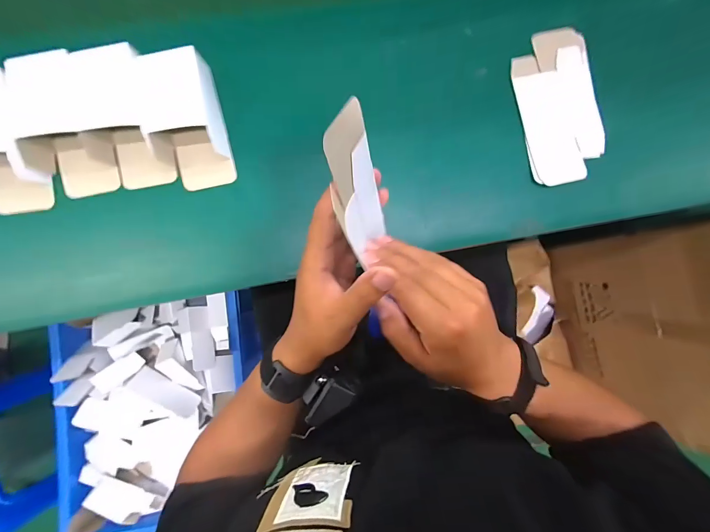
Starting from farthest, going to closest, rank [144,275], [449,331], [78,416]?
[78,416] → [144,275] → [449,331]

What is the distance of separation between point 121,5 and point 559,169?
0.700 metres

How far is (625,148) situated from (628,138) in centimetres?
2.6

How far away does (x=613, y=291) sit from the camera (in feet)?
2.911

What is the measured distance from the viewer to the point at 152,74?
0.351 m

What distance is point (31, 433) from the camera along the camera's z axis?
1.209 meters

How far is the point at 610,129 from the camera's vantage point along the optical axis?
3.116 ft

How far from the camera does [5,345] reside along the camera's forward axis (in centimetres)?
106.6

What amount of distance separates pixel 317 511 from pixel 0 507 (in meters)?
0.966

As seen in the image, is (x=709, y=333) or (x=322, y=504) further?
(x=709, y=333)

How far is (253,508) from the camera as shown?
25.4 centimetres

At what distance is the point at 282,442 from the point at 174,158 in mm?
344

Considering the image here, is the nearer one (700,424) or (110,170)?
(110,170)

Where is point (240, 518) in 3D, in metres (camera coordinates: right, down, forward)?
(-0.089, 0.196, 0.246)

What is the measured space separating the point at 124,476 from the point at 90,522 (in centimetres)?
11.9

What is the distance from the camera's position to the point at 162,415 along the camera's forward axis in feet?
2.332

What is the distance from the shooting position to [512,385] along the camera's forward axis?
0.910 feet

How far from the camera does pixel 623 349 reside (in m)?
0.891

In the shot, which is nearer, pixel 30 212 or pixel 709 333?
pixel 30 212

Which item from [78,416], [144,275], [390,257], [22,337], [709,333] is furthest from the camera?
[22,337]

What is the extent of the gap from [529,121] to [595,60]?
0.904 m

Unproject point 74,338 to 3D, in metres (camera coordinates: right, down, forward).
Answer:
(-0.649, 0.169, 0.738)

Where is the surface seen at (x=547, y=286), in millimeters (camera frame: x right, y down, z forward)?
(658, 71, 1089)
